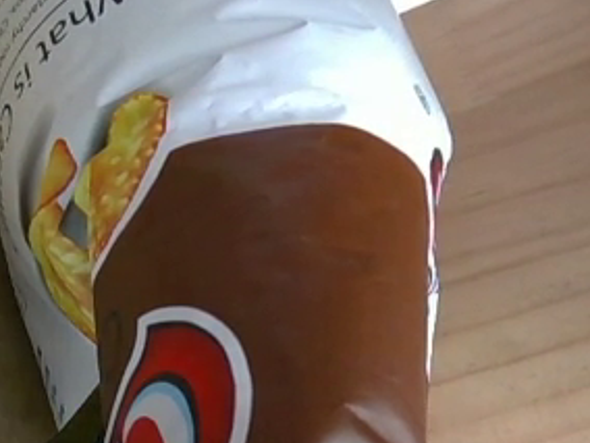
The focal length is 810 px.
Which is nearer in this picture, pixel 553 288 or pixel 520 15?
pixel 553 288

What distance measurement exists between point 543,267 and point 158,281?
0.559 ft

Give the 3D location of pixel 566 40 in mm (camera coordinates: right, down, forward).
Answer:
(90, -60, 285)

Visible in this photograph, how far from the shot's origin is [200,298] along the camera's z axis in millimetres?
89

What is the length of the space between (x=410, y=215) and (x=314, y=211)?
14mm

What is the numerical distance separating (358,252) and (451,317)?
155 mm

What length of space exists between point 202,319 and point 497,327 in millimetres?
161

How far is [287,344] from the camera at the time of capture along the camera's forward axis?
0.08m

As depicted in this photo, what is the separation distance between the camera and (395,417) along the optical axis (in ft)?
0.28

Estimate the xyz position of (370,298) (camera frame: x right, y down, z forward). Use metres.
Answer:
(0.008, 0.009, 0.090)

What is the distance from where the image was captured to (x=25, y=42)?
0.13m

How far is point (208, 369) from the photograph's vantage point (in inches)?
3.34

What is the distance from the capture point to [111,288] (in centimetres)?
9.8

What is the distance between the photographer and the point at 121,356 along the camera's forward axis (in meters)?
0.09

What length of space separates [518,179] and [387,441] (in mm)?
191

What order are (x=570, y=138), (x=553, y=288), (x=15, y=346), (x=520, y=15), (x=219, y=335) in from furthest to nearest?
(x=520, y=15) > (x=570, y=138) > (x=553, y=288) > (x=15, y=346) > (x=219, y=335)

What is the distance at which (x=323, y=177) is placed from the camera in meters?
0.10

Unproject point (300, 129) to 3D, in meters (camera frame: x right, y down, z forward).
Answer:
(0.000, -0.011, 0.098)

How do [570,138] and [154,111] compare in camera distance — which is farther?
[570,138]

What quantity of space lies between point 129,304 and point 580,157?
19.6 centimetres

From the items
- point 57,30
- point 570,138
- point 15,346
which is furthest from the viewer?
point 570,138

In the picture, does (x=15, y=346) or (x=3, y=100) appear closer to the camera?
(x=3, y=100)

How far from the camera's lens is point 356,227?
93 millimetres
